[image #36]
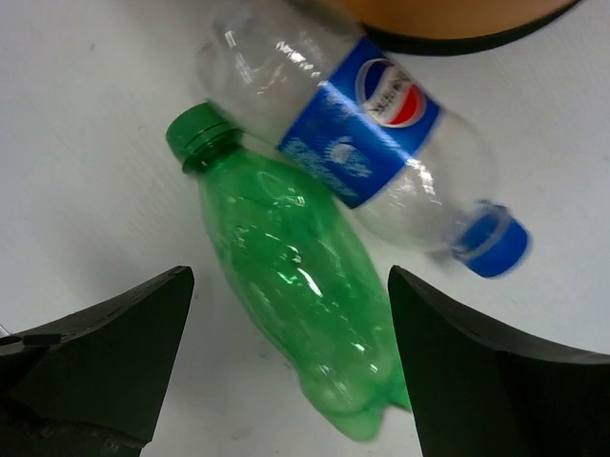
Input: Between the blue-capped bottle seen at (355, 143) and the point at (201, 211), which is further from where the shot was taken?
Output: The point at (201, 211)
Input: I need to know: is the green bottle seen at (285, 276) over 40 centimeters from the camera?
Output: No
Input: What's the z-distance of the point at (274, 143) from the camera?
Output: 14.7 centimeters
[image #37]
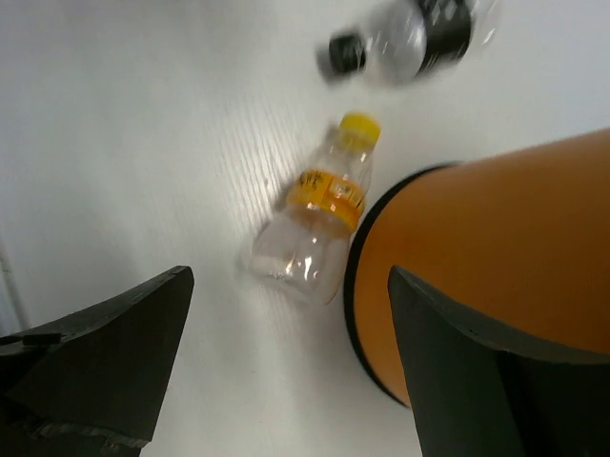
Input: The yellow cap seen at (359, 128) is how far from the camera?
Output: 28.2 centimeters
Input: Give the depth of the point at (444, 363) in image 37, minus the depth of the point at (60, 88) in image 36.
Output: -8.3 centimeters
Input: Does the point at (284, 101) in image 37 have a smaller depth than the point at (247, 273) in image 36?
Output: No
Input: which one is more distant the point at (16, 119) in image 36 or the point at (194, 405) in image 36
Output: The point at (194, 405) in image 36
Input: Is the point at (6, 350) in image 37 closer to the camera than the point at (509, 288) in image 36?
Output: Yes
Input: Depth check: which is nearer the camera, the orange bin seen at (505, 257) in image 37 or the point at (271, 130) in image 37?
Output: The orange bin seen at (505, 257) in image 37
